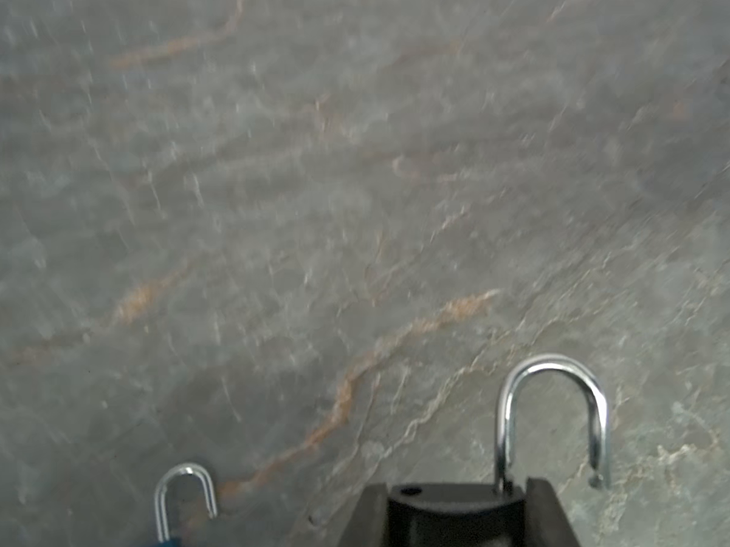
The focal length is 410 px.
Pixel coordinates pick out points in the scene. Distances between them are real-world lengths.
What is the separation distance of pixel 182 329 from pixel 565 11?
1.234 ft

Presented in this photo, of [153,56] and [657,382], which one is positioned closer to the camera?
[657,382]

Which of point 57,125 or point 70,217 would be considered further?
point 57,125

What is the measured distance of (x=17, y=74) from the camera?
30.5cm

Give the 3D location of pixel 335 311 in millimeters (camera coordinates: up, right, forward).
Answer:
(-19, -13, 224)

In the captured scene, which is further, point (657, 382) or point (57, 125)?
point (57, 125)

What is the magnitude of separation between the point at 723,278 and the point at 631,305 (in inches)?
2.79

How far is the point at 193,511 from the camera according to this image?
0.189 meters

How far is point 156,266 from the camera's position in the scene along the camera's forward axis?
0.240 meters

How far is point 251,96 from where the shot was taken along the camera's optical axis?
29.4 cm

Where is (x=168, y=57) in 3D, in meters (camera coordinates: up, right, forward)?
(0.136, -0.127, 0.310)

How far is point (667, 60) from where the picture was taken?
30.8 centimetres

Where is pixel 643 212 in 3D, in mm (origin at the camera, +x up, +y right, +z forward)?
(38, 185, 242)

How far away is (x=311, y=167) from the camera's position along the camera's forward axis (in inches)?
10.47

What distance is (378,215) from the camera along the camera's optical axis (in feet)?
0.818

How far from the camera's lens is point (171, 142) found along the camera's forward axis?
278 mm

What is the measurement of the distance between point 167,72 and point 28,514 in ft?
0.793

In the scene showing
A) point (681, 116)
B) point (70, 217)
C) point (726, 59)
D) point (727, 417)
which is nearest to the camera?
point (727, 417)

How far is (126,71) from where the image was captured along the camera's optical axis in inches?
12.02

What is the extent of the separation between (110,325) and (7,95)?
16.8 centimetres

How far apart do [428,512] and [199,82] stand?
0.295m

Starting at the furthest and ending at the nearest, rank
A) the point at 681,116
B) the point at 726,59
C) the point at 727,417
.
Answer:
1. the point at 726,59
2. the point at 681,116
3. the point at 727,417

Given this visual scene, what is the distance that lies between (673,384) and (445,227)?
15.2 centimetres
